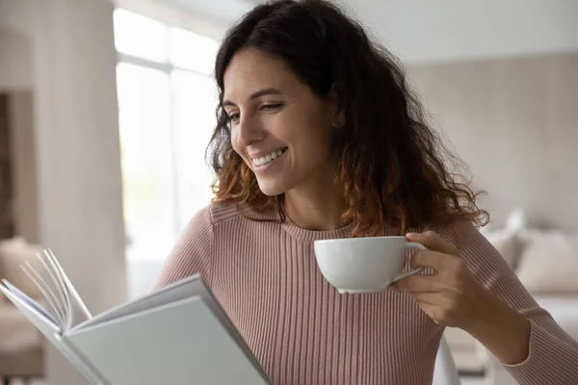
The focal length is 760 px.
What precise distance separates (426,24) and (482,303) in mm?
5030

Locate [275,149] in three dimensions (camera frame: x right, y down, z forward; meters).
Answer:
(-0.02, -0.07, 1.32)

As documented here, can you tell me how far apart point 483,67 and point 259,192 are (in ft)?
14.9

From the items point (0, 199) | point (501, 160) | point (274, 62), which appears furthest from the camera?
point (501, 160)

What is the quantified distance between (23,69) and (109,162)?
31.1 inches

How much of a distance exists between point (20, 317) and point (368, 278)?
260 centimetres

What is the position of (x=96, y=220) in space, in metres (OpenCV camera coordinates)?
(-0.98, 0.14, 3.88)

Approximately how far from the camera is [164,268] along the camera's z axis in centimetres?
146

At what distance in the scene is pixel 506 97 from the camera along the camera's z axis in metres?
5.64

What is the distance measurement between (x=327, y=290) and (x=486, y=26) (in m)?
4.70

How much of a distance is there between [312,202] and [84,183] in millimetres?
2545

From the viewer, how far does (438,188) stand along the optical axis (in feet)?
4.76

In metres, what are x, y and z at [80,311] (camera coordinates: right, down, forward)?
(-0.28, 0.16, 1.01)

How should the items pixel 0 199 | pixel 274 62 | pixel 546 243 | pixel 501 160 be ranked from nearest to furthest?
pixel 274 62
pixel 0 199
pixel 546 243
pixel 501 160

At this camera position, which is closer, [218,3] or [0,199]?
[0,199]

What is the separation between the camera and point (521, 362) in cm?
114

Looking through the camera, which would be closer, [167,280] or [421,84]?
[167,280]

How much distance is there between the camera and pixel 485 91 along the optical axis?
5.68m

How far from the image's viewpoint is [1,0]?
335 cm

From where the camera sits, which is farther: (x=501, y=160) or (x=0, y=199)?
(x=501, y=160)

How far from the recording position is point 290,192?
146 cm

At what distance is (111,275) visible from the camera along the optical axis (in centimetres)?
405

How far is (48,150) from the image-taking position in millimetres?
3496
